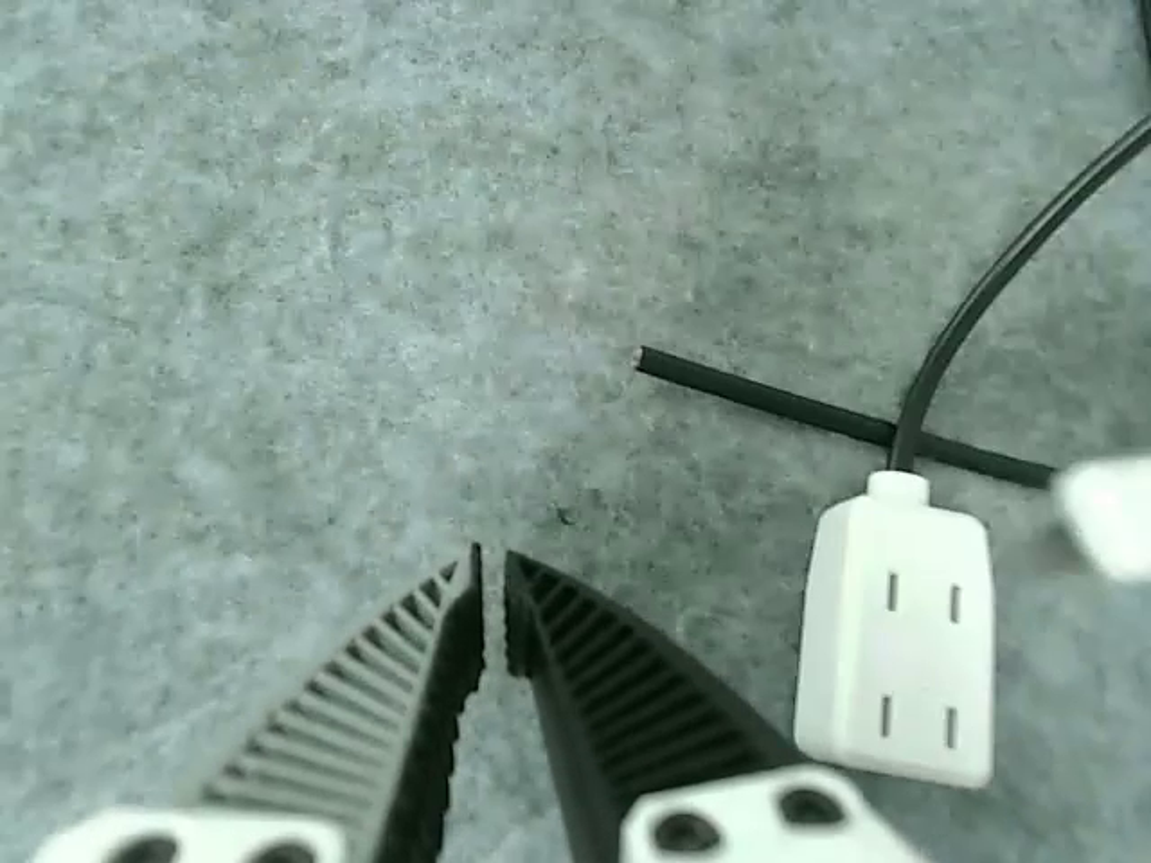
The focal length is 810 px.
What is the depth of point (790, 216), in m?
0.182
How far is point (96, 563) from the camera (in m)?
0.157
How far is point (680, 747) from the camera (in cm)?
7.9
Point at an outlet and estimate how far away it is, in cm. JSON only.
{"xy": [896, 651], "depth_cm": 14.4}
